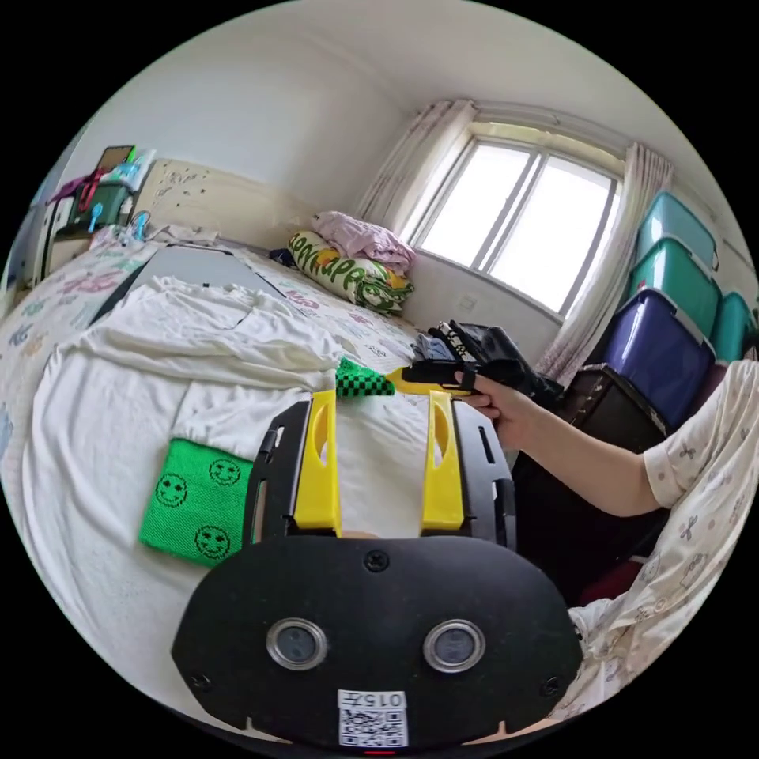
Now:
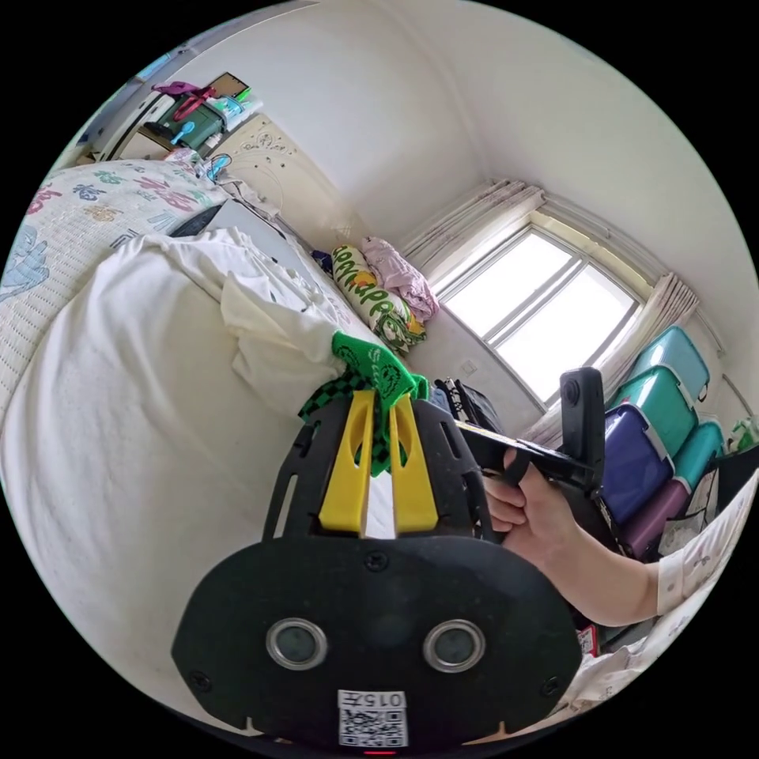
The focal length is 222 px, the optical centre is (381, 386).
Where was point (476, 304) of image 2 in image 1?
[452, 236]
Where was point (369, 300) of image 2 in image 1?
[338, 274]
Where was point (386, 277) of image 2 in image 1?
[346, 245]
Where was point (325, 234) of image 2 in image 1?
[274, 231]
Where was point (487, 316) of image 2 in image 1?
[468, 245]
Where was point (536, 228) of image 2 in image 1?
[481, 138]
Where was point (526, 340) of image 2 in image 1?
[517, 253]
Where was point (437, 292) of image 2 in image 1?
[408, 239]
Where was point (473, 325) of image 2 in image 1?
[456, 257]
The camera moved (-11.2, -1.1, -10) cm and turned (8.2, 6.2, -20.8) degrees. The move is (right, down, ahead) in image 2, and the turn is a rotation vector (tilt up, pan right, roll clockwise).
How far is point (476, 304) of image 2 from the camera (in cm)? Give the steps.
Match in image 1: (452, 236)
Lens distortion: too large to triangulate
Depth ≈ 231.7 cm
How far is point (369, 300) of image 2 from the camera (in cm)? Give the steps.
Match in image 1: (338, 274)
Lens distortion: too large to triangulate
Depth ≈ 167.3 cm
